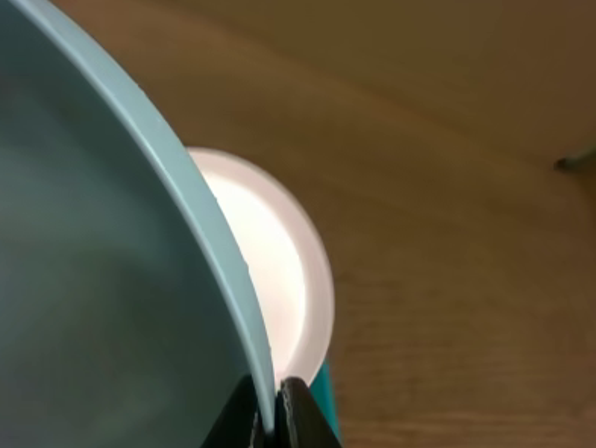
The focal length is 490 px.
Has the spot at 563,372 got more than 42 cm of space between it and the camera? Yes or no?

yes

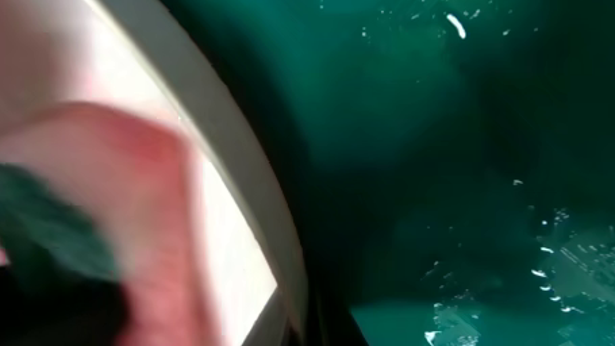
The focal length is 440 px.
Has the spot at 275,342 got more than 5 cm of space between it and the camera? Yes or no?

yes

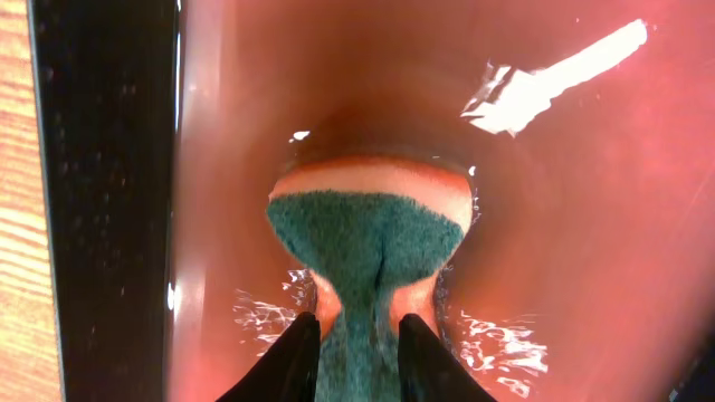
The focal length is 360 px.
Has the spot at 276,248 got more than 7 cm of space between it and the camera? Yes or no?

yes

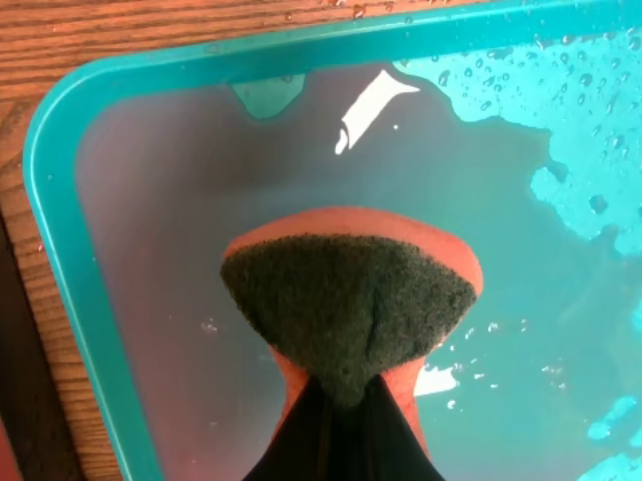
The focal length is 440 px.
Has the spot at 622,167 got more than 8 cm of space between it and the camera? Yes or no?

yes

